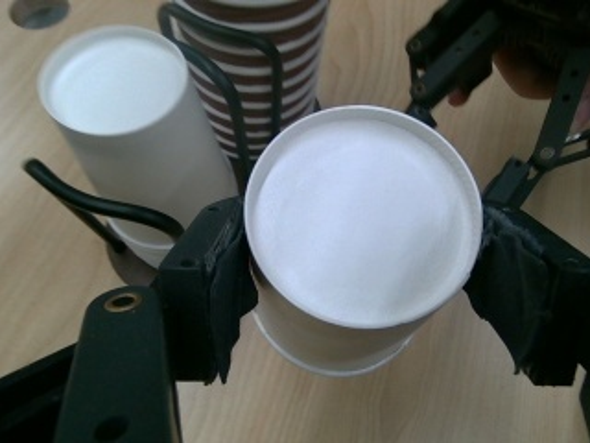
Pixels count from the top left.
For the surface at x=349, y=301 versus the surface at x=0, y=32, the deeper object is the surface at x=0, y=32.
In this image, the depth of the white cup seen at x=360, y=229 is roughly 8.9 centimeters.
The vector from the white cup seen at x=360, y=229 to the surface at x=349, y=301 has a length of 1.6 centimeters.
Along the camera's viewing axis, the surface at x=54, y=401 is 6.4 centimeters out.
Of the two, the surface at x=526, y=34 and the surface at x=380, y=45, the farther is the surface at x=380, y=45.
